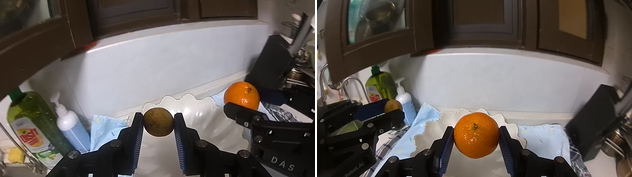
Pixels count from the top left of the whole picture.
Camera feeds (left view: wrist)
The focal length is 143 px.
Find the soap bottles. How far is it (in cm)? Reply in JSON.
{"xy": [71, 127], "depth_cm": 27.6}
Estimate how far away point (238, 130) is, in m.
0.276
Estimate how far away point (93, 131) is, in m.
0.343
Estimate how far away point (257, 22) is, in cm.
47.2
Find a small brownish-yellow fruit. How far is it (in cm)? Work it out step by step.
Location: (158, 124)
Edges: (158, 107), (158, 137)
Span in pixels = 137 − 107 = 30 px
Physical span ≈ 2.5 cm
Depth = focal length × physical span / span in pixels = 143 × 2.5 / 30 = 11.9 cm
